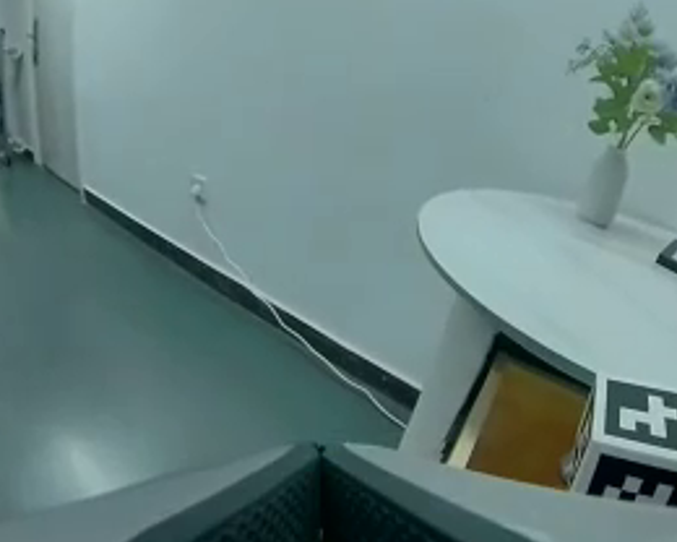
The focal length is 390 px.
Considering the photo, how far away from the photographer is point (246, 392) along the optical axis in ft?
3.80

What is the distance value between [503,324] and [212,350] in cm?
116.1

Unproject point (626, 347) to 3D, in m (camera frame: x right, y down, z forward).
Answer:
(0.241, 0.065, 0.291)

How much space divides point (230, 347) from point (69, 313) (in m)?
0.65

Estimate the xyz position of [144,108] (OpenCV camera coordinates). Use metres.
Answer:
(-0.836, -0.708, 1.508)

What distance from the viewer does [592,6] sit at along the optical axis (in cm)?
59.6

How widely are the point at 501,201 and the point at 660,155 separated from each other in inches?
14.02

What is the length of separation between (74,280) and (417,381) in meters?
1.43

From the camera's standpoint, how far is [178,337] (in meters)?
1.31

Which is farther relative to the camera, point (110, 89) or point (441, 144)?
point (110, 89)

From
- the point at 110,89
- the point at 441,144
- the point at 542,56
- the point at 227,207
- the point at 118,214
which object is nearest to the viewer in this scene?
the point at 542,56

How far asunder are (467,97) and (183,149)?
109.6cm

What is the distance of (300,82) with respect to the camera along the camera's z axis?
1.03m

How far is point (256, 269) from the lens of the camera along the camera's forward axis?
139.8cm

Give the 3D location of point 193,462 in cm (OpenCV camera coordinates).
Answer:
(-36.7, 49.9, 92.2)

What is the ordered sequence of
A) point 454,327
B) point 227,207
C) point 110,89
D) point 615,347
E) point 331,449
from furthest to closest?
1. point 110,89
2. point 227,207
3. point 454,327
4. point 615,347
5. point 331,449

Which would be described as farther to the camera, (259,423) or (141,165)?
(141,165)

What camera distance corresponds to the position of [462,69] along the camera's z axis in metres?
0.79

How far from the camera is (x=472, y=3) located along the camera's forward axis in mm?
719

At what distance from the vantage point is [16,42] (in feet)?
7.32

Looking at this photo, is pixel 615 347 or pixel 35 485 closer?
pixel 615 347

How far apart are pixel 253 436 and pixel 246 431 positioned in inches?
1.07

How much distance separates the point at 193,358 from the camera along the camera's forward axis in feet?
4.07
